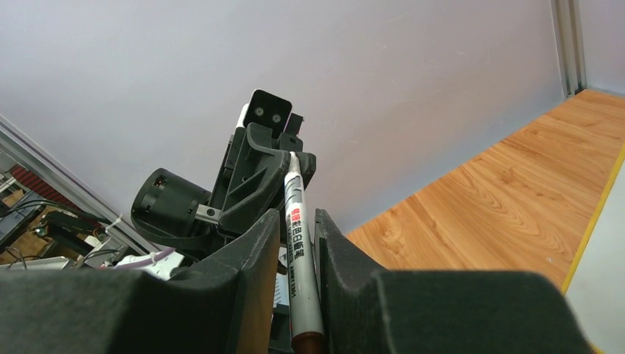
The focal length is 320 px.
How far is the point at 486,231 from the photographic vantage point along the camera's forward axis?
0.570m

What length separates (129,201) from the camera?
66.7 cm

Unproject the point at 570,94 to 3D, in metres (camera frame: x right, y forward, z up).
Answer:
(0.612, 0.735, 0.188)

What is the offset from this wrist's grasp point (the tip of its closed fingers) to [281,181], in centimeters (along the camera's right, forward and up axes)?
(-1.0, 3.2, 1.6)

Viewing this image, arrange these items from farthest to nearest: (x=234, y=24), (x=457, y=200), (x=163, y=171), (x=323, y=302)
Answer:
1. (x=457, y=200)
2. (x=234, y=24)
3. (x=163, y=171)
4. (x=323, y=302)

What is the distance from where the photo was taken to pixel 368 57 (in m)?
0.621

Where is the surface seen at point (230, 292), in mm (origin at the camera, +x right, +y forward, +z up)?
(-16, 63, -23)

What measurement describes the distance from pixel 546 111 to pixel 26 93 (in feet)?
3.548

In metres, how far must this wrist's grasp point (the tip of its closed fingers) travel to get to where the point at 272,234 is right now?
0.030

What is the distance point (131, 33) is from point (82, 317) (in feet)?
2.048

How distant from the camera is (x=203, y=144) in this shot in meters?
0.641

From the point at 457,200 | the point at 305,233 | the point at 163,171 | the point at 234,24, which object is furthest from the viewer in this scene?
the point at 457,200

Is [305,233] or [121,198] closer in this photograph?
[305,233]

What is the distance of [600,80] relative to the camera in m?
0.672

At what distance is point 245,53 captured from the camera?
0.577 m

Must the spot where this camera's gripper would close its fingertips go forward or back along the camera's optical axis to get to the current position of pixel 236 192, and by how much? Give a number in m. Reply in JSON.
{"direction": "forward", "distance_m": 0.079}

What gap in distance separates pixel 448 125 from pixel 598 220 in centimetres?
41.5

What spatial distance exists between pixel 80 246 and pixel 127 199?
28.15 inches

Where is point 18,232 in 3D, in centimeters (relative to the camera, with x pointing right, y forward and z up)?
(-185.9, 199.8, -36.7)

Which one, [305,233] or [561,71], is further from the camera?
[561,71]

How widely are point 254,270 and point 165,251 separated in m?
0.373

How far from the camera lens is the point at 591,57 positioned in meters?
0.660

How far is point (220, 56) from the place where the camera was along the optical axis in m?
0.571

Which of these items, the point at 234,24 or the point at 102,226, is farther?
the point at 102,226

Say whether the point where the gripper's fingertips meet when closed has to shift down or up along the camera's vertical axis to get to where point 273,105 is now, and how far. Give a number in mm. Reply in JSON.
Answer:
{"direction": "up", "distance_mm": 87}

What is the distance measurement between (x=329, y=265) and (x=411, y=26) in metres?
0.637

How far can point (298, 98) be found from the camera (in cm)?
63.4
